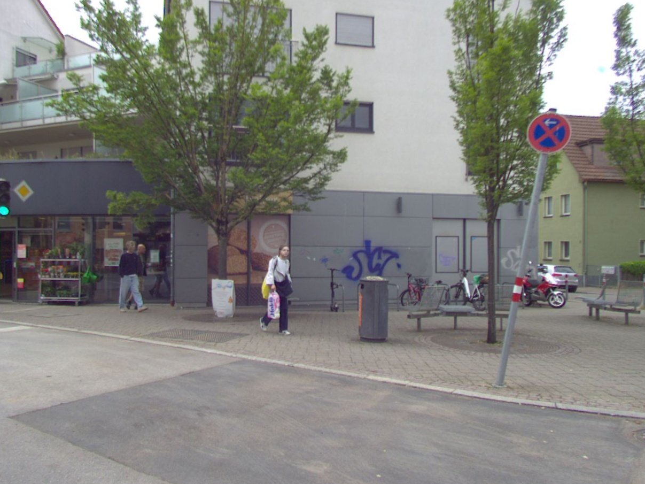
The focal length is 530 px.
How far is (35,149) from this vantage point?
25154 millimetres

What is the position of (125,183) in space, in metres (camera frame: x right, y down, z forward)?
(-6.26, -1.80, 16.42)

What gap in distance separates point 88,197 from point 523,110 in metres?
13.2

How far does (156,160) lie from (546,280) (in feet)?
39.1

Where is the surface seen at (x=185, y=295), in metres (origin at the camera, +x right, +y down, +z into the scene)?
(-4.16, 1.57, 15.76)

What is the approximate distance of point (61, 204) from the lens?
642 inches

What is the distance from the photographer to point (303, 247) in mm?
16943

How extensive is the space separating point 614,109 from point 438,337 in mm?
6938

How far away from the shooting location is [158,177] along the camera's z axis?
11574mm

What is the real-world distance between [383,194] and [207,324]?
8575 millimetres

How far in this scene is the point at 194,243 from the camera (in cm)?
1588

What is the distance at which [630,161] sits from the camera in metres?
12.7

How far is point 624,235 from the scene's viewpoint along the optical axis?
34.0 metres

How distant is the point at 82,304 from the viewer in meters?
16.2

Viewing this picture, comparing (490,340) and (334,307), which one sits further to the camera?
(334,307)

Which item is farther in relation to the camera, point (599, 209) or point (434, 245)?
point (599, 209)

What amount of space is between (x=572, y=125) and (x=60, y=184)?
15.1 meters

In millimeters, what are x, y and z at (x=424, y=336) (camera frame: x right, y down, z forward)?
(1791, 1621, 9684)

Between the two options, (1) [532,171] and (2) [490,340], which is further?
(2) [490,340]

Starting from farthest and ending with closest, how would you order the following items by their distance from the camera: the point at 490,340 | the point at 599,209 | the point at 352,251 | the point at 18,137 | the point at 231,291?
the point at 599,209
the point at 18,137
the point at 352,251
the point at 231,291
the point at 490,340

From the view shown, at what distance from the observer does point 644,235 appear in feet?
113

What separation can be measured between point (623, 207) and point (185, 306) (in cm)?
2910

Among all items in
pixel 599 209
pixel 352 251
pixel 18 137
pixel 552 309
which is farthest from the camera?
pixel 599 209
